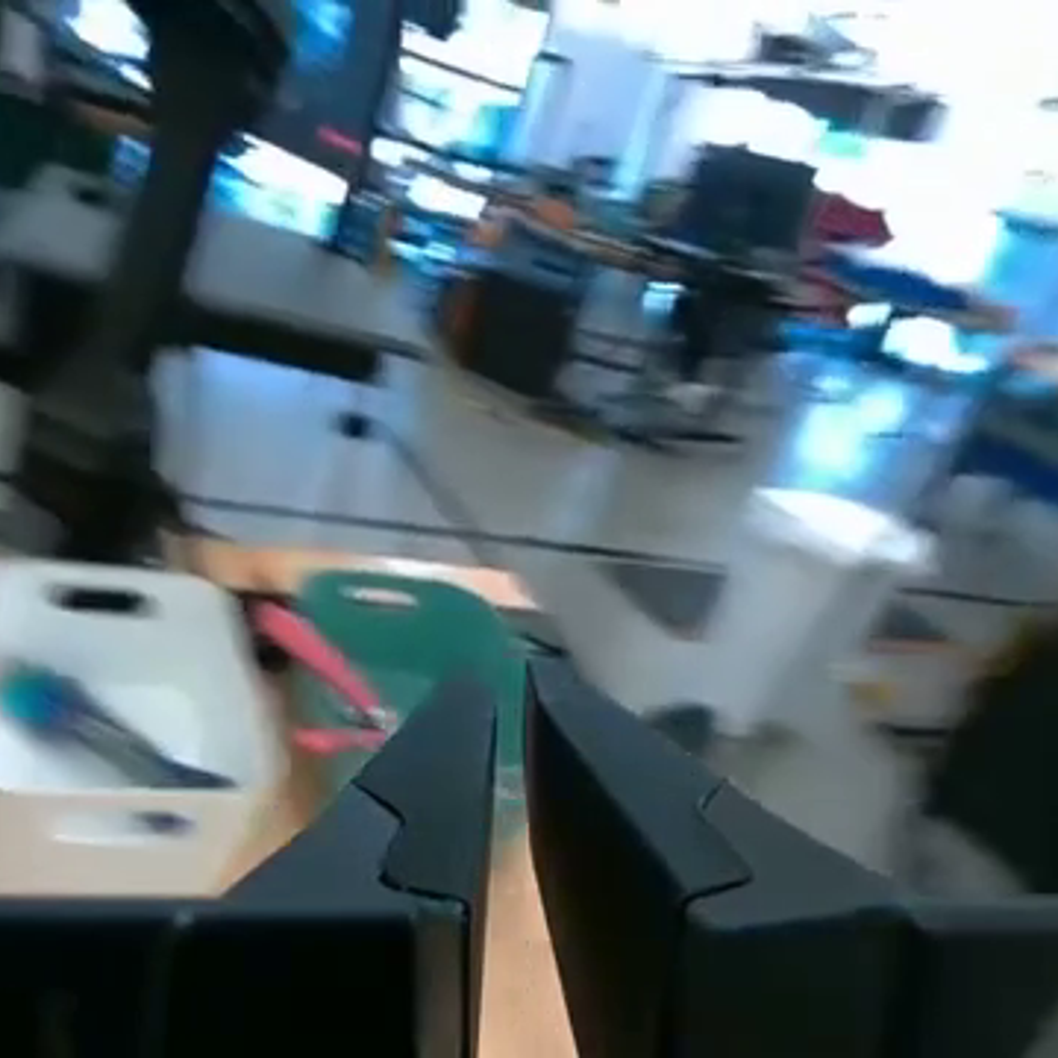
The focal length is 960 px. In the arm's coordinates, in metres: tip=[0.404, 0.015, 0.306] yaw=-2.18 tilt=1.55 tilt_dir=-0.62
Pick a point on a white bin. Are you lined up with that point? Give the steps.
White bin: at (89, 836)
Going straight down, the gripper lands: below the image
Offset right in the image: about -0.085 m
Offset up in the image: about 0.238 m
Image right, in the arm's axes = (cos(yaw), sin(yaw)) = (cos(-2.18), sin(-2.18)) = (-0.572, -0.820)
Image up, in the arm's axes = (-sin(yaw), cos(yaw)) = (0.820, -0.572)
Move = offset right * image right + offset up * image up = -0.085 * (-0.572, -0.820) + 0.238 * (0.820, -0.572) = (0.244, -0.066) m
New position = tip + move = (0.404, 0.015) + (0.244, -0.066) = (0.648, -0.051) m
Distance to move = sqrt(0.244^2 + (-0.066)^2) = 0.253 m
Lined up (within 0.02 m)? 0.253 >= 0.02, so no
